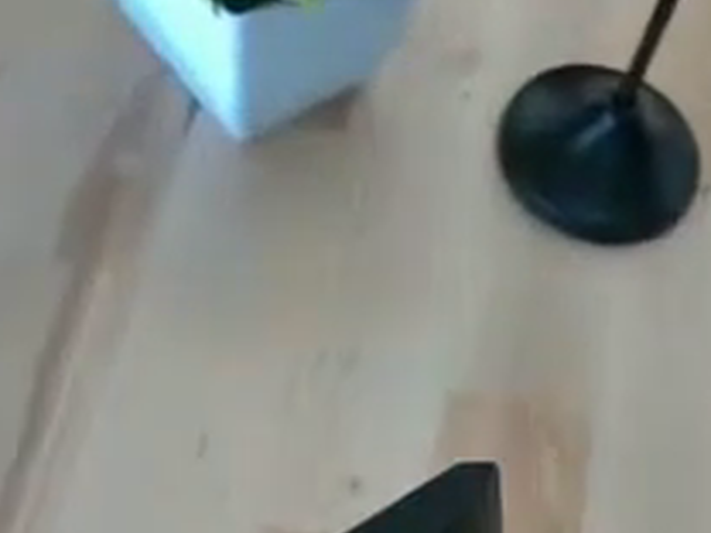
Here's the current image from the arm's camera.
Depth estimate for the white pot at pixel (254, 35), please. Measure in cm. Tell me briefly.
Somewhere near 30 centimetres.
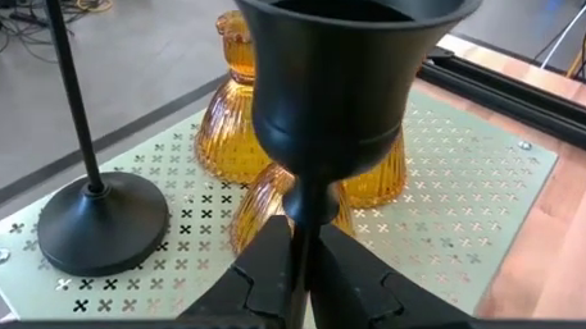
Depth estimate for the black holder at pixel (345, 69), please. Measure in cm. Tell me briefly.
Somewhere near 7 centimetres.
